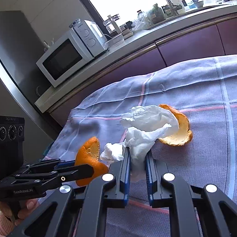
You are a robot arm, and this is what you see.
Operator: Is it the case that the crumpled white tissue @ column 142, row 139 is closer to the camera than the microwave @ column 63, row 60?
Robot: Yes
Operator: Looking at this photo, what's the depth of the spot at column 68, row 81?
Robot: Depth: 72.6 cm.
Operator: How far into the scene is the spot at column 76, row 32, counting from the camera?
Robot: Approximately 68.8 cm.
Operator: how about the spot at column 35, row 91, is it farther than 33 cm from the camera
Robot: Yes
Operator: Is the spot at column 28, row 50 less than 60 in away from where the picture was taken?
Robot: Yes
